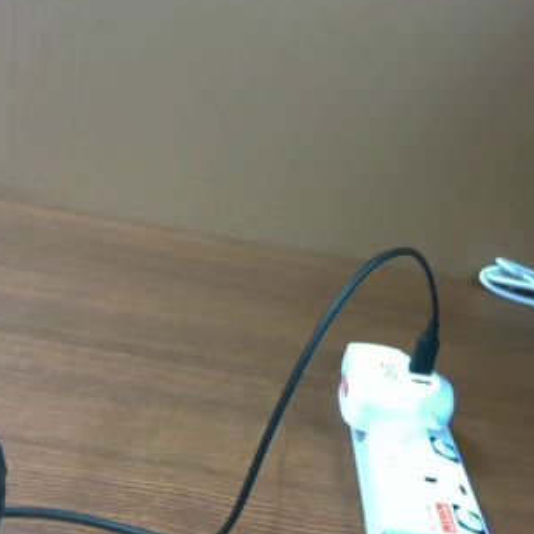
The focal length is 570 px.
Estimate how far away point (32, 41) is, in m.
0.530
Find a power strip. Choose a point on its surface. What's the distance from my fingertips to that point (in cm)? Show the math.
Where the fingertips would meet: at (278, 471), depth ≈ 9.5 cm
Power strip: at (422, 515), depth ≈ 29.7 cm
Forward = object depth − fingertip depth = 29.7 − 9.5 = 20.2 cm
Right of the fingertips ≈ 7.5 cm
Down from the fingertips ≈ 9.8 cm
Total distance = √(forward² + right² + down²) = √(20.2² + 7.5² + 9.8²) = 23.7 cm
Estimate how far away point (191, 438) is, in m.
0.348
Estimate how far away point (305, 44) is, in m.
0.538
